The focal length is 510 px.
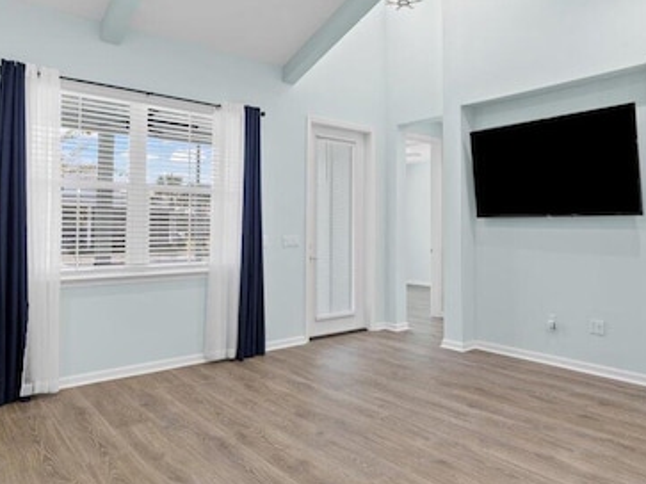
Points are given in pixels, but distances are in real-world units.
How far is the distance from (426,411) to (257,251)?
2.27 m

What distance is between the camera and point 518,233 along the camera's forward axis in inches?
178

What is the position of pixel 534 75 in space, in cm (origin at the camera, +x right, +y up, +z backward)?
(182, 142, -419)

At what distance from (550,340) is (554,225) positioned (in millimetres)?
1021

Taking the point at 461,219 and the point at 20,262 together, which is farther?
the point at 461,219

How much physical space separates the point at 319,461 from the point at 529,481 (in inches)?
41.1

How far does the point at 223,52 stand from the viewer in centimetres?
486

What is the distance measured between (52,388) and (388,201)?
3.85 metres

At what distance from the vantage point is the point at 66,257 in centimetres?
415

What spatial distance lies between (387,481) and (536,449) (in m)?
0.89

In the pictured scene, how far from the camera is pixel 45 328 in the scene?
12.8 feet

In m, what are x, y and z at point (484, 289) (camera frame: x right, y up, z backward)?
(1.60, -0.46, -4.83)

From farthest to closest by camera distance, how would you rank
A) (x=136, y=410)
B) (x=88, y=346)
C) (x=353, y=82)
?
(x=353, y=82)
(x=88, y=346)
(x=136, y=410)

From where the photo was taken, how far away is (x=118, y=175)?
14.3 feet

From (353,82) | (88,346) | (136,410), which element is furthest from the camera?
(353,82)

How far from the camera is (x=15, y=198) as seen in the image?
12.4 ft

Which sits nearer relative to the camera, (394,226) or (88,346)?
(88,346)

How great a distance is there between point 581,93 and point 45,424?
4.57 m

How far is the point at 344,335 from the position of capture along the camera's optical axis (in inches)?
227

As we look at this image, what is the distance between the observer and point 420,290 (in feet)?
31.8

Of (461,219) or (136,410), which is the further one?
(461,219)

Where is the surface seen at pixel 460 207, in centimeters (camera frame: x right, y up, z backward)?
(135, 34, -483)

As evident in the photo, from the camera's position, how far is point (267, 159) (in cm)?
513
